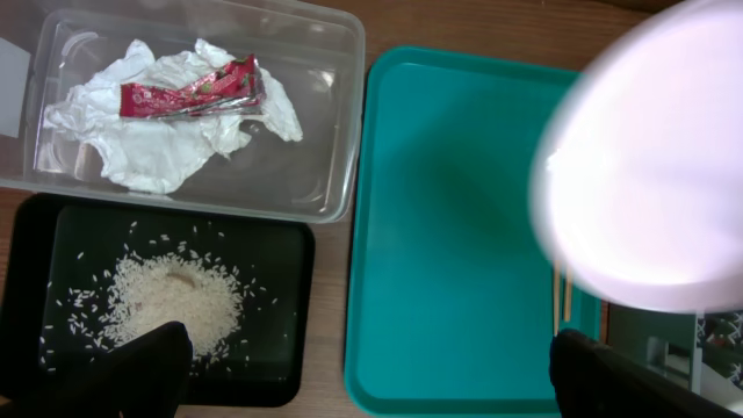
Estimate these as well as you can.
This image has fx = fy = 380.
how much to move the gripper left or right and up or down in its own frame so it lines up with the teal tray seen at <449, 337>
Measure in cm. 8.8 centimeters right and 25.2 centimeters down.
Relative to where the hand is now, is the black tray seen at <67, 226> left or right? Left.
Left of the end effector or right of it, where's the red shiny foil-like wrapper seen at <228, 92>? Left.
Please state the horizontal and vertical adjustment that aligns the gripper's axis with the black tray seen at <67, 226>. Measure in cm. 30.9 centimeters left and 10.9 centimeters down.
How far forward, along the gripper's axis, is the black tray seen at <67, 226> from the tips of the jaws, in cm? Around 25.9 centimeters.
